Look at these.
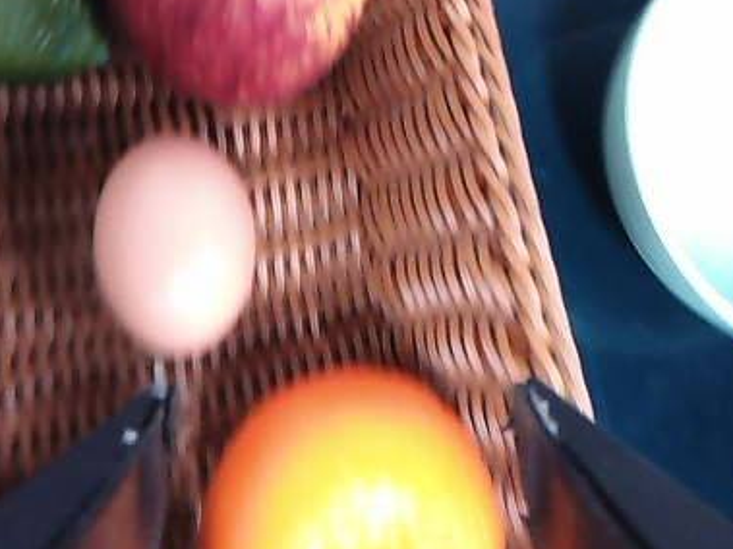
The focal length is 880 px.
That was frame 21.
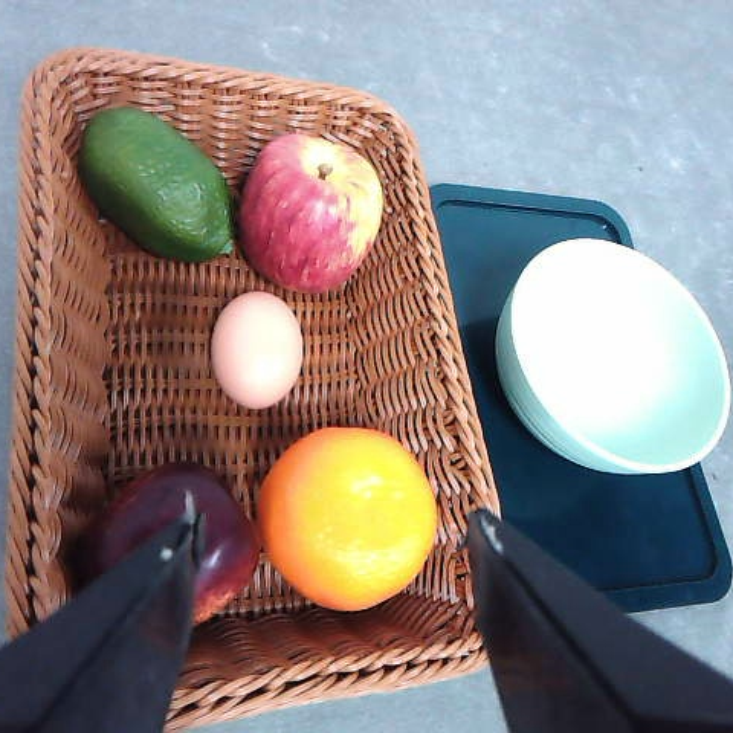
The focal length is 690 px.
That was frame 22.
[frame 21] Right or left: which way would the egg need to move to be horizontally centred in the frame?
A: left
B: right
B: right
